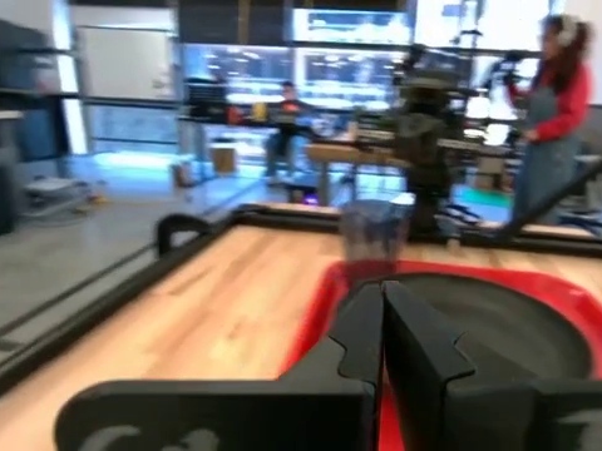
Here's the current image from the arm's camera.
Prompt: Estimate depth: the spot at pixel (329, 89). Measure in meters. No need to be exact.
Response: Seen from the camera, the spot at pixel (329, 89) lies at a depth of 4.30 meters.

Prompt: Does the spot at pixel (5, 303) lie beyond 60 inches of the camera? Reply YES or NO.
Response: YES

